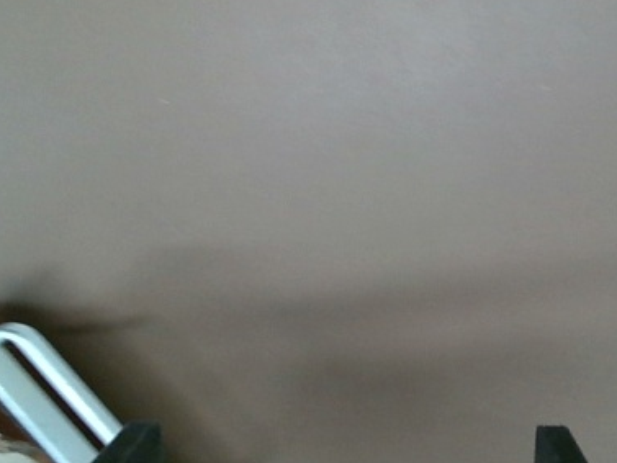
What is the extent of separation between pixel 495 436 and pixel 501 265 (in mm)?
154

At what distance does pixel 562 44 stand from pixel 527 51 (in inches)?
1.10

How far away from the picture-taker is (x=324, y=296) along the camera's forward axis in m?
0.55

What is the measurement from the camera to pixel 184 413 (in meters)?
0.60

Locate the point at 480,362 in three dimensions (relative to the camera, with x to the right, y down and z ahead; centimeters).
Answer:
(14.9, 11.4, 54.1)

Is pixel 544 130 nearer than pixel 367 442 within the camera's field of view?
Yes

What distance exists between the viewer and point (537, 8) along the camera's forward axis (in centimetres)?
48.0

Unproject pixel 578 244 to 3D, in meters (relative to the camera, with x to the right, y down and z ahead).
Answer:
(0.226, 0.011, 0.509)

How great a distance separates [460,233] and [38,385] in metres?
0.33

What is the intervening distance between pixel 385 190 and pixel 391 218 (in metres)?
0.02

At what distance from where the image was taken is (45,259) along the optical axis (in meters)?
0.59

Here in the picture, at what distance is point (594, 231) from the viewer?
0.50 m

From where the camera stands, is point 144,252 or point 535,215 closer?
point 535,215

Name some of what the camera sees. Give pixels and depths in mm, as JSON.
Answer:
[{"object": "long white bar handle", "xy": [36, 398], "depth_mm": 433}]

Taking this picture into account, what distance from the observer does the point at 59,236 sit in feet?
1.91

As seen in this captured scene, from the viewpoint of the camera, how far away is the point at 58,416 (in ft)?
1.43

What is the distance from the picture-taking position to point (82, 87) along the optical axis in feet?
1.81
